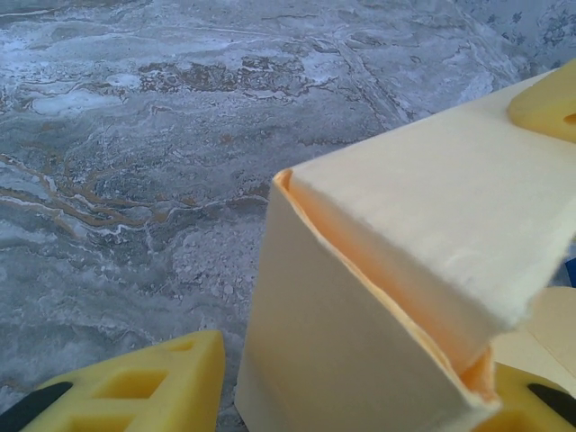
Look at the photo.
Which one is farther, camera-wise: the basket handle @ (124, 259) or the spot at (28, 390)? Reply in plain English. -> I'd need a view that shows the basket handle, and this one doesn't.
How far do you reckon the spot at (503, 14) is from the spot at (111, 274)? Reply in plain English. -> ~62.9 cm
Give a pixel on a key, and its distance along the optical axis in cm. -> I can't spot any key.
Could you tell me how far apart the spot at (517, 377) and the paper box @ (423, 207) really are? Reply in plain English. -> 3.8 cm
